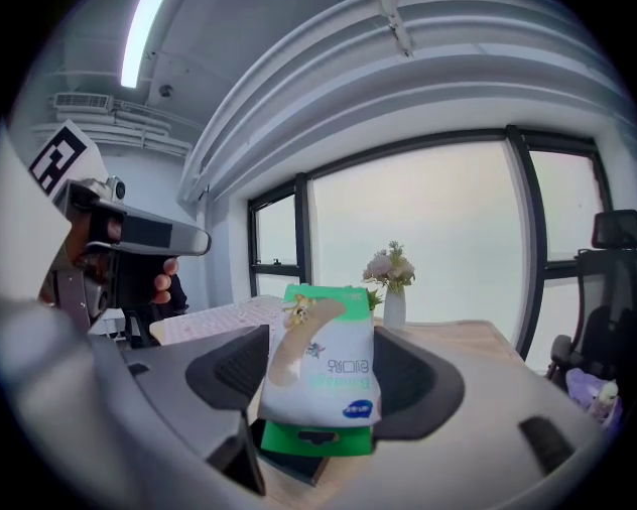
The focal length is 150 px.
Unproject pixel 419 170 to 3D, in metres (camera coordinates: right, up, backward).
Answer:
(0.676, 0.560, -0.820)

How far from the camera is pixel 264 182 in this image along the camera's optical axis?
1442 mm

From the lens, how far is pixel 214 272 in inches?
80.80

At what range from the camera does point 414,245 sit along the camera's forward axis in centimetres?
88.4

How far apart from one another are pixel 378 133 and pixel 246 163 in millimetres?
1332

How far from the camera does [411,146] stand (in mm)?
793

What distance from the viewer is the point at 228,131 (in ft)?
3.031

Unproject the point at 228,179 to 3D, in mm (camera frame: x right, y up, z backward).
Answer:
(-1171, 969, -1677)

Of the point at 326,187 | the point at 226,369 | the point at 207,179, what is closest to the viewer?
the point at 226,369

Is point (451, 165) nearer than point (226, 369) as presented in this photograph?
No

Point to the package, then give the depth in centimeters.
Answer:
(323, 370), 7.9 centimeters

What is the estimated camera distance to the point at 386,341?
7.3 centimetres

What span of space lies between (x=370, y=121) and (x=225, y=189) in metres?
1.919

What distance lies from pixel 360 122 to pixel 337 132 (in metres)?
0.159

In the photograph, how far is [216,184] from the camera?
1770 mm

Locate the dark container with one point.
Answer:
[292,471]

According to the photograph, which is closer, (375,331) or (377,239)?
(375,331)

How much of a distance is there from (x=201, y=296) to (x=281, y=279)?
144.1 cm

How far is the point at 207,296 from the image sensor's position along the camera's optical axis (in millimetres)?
1928
